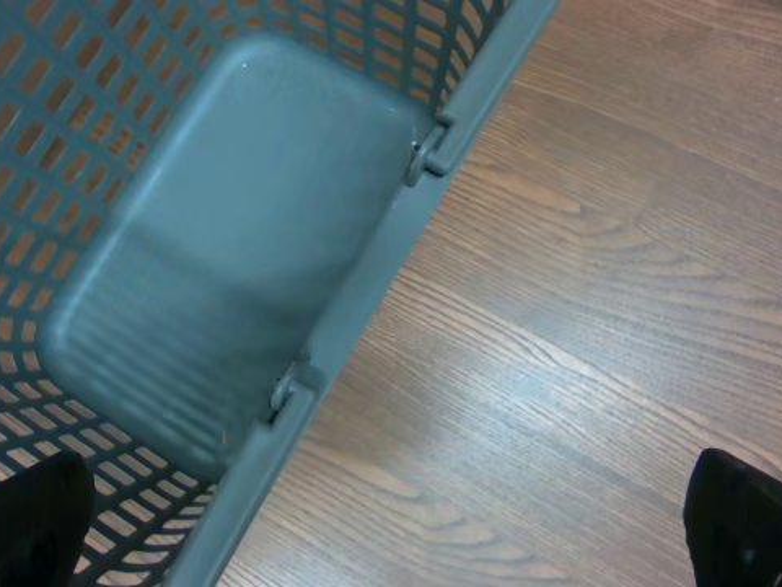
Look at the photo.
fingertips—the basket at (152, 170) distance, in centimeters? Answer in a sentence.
The distance separating the basket at (152, 170) from the fingertips is 45 centimeters.
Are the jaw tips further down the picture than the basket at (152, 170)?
Yes.
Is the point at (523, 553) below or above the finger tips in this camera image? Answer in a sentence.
The point at (523, 553) appears below the finger tips in the camera image.
